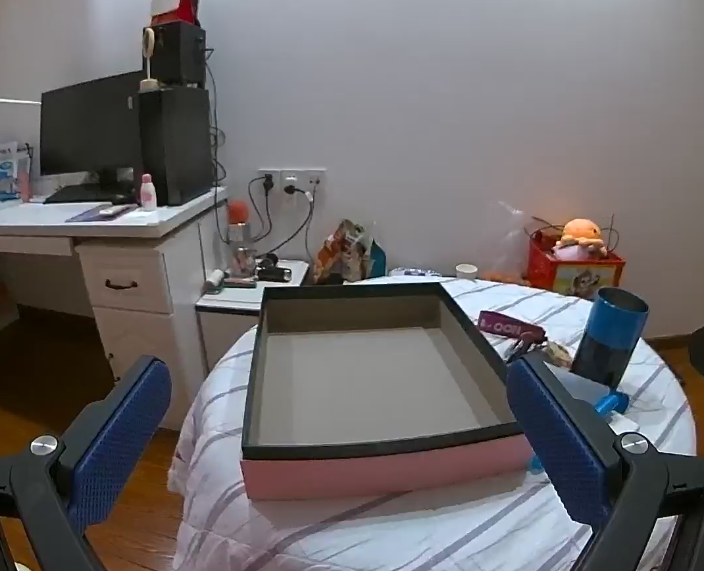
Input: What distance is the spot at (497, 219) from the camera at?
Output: ~1379mm
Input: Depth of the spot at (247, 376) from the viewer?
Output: ~422mm
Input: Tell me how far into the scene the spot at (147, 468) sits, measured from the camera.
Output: ~1033mm
